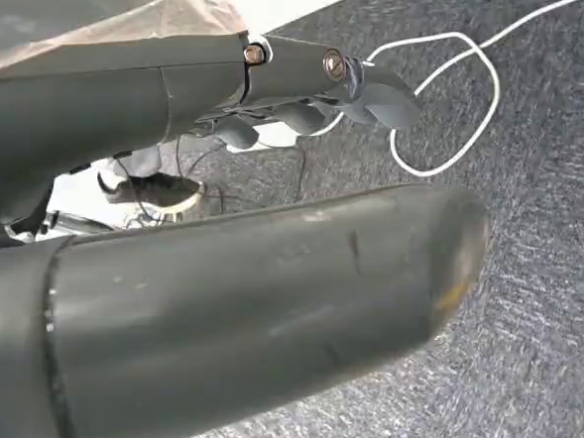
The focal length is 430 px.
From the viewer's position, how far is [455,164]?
2.290 feet

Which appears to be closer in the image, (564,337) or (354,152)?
(564,337)

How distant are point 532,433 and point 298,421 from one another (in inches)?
14.61

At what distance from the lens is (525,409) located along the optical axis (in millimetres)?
534

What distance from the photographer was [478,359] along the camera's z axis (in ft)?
1.93

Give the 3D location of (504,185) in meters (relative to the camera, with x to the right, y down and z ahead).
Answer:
(0.321, -0.050, 0.636)

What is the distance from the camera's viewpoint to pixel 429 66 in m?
0.79

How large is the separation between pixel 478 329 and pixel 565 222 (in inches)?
7.43

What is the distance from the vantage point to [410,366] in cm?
64.7

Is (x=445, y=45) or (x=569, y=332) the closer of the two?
(x=569, y=332)

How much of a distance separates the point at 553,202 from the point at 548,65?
8.77 inches

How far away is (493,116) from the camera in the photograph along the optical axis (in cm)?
67.8

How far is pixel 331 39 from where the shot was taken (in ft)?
3.23

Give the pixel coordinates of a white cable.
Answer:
(497, 87)

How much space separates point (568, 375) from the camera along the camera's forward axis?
1.692ft

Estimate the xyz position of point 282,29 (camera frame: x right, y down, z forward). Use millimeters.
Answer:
(-25, -495, 1124)

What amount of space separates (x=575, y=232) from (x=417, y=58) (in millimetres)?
431

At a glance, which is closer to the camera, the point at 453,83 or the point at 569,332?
the point at 569,332
